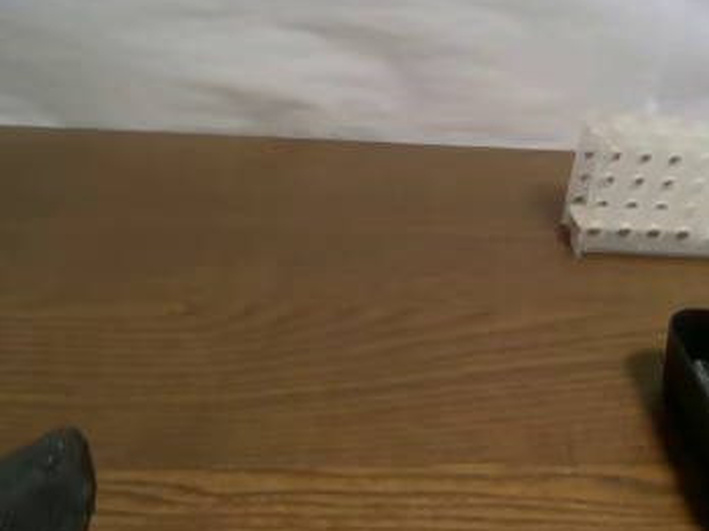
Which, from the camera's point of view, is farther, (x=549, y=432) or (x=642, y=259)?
(x=642, y=259)

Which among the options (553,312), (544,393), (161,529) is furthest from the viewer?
(553,312)

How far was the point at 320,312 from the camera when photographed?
0.41 m

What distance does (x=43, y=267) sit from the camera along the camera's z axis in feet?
1.46

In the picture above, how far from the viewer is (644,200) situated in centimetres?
45.4

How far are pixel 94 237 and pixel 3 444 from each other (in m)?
0.19

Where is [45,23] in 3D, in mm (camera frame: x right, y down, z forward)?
(-267, -212, 585)

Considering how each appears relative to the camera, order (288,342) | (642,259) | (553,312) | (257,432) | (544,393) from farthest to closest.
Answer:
(642,259)
(553,312)
(288,342)
(544,393)
(257,432)

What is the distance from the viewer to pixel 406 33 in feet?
1.88

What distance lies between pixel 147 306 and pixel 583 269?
29.2 centimetres

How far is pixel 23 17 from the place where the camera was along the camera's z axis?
0.58m

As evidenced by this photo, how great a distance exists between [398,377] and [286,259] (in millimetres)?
134

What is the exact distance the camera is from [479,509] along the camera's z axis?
0.970ft

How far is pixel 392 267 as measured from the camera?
1.490ft

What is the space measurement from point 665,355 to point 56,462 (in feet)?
1.08

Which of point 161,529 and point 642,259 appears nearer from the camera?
point 161,529

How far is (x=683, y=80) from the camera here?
58.7 centimetres

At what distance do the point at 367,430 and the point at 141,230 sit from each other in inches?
9.56

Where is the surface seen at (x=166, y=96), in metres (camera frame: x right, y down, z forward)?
(-0.172, -0.156, 0.617)

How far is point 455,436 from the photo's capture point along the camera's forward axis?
33.1 centimetres

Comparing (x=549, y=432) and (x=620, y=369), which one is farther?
(x=620, y=369)

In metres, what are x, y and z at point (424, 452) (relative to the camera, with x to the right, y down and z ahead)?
(0.035, 0.090, 0.322)

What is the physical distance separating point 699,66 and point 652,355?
34.1 centimetres
